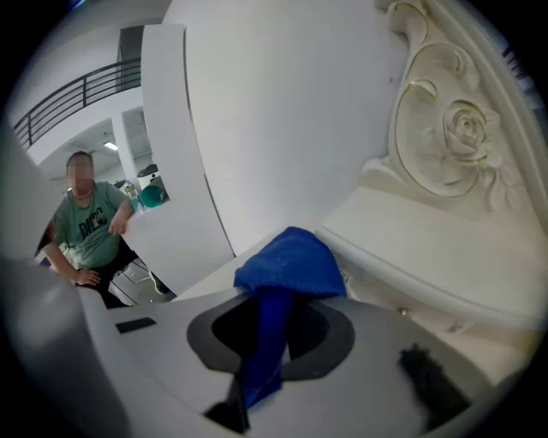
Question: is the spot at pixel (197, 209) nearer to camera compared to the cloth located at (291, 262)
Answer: no

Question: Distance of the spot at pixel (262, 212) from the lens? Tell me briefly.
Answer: The spot at pixel (262, 212) sits about 17.6 inches away.

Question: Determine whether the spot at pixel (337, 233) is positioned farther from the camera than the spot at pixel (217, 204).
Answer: no

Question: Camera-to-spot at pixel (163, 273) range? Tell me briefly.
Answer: 27.1 inches from the camera.

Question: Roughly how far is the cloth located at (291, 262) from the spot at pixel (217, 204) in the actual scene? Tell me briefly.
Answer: Approximately 33.1 inches.

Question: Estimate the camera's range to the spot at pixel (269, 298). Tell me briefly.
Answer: Depth: 3.4 inches.

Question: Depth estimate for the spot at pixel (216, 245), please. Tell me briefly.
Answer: 37.2 inches.

